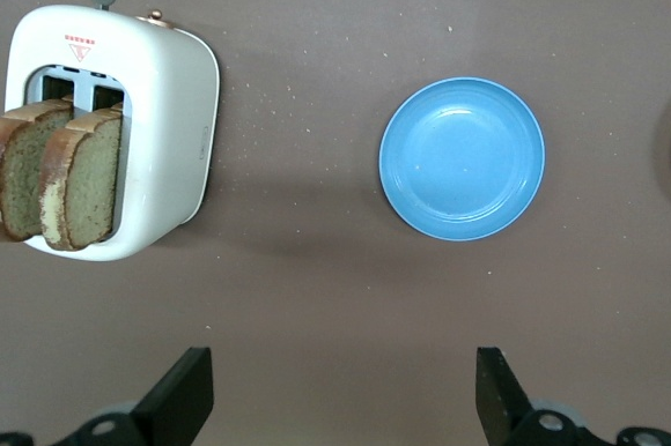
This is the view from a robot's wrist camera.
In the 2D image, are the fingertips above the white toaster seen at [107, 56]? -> no
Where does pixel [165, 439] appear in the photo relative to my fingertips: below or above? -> below
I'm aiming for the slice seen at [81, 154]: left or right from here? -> left
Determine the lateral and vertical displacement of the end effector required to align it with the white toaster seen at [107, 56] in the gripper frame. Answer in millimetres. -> left: 210 millimetres, then up: 152 millimetres
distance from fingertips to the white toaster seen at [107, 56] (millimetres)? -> 338 millimetres
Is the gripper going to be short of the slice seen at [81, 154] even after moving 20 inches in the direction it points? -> no
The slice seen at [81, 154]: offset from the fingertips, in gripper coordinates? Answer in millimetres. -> left: 206 millimetres, then up: 72 millimetres, then forward: 171 millimetres
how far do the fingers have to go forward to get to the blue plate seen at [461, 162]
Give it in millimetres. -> 395 millimetres
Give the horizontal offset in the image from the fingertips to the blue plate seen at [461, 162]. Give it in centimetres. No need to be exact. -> right: 12 centimetres
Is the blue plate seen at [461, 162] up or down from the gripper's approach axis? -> up
